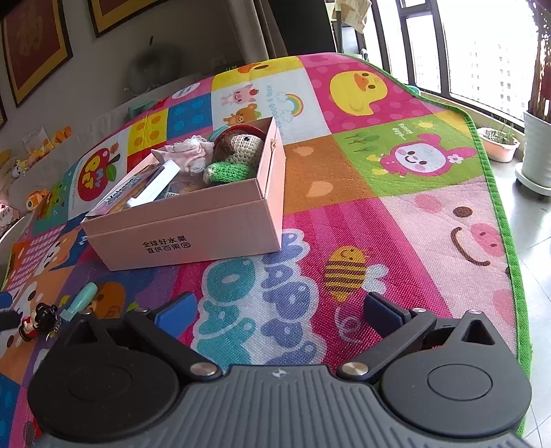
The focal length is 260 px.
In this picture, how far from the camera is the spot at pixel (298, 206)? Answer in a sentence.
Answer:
I'd estimate 26 centimeters.
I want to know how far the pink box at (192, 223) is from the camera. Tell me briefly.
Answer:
Approximately 20 centimeters.
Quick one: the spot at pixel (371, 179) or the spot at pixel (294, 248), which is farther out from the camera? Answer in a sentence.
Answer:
The spot at pixel (371, 179), it's more distant.
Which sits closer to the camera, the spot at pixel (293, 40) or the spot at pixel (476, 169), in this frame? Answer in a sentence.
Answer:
The nearer one is the spot at pixel (476, 169).
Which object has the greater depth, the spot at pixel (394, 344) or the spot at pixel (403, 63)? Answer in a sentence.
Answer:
The spot at pixel (403, 63) is more distant.
